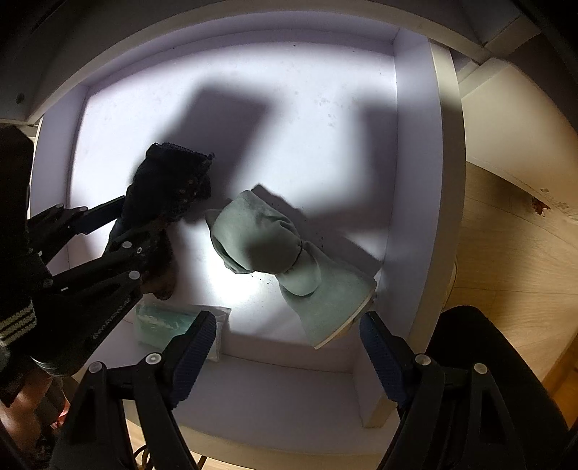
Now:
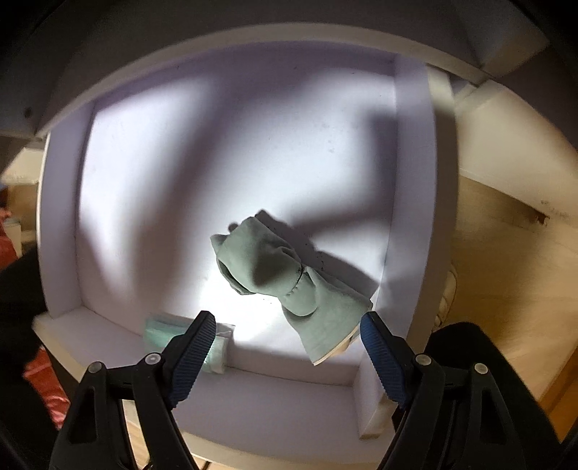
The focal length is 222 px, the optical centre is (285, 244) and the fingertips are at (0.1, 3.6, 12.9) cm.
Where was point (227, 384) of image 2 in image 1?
[222, 373]
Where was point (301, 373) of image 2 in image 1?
[301, 359]
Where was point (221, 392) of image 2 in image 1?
[216, 382]
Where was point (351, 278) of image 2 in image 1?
[353, 255]
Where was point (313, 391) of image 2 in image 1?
[310, 378]
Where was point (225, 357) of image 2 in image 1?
[220, 343]
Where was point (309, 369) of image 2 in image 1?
[309, 355]
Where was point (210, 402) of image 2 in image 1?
[205, 392]
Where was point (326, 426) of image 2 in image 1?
[326, 420]
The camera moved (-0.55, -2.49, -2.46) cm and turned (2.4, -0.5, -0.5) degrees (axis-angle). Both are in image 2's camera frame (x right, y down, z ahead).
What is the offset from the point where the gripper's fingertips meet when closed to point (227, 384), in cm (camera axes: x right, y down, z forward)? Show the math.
Match in image 1: (222, 373)
Lens distortion: too large to triangulate
Depth ≈ 18.6 cm
Right of the camera ≈ -5.9 cm
Down from the camera ≈ 14.2 cm
From the fingertips = (right, down, depth) - fingertips = (-5.9, 14.2, 18.6) - (0.1, 3.6, 12.9) = (-6.0, 10.6, 5.7) cm
Between the fingers? no
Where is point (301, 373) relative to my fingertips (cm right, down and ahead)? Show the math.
Match in image 1: (301, 359)
Lens distortion: too large to triangulate
Depth ≈ 20.4 cm
Right of the camera ≈ 1.7 cm
Down from the camera ≈ 13.5 cm
From the fingertips = (right, down, depth) - fingertips = (1.7, 13.5, 20.4) - (0.1, 3.6, 12.9) = (1.6, 9.9, 7.5) cm
Between the fingers? no
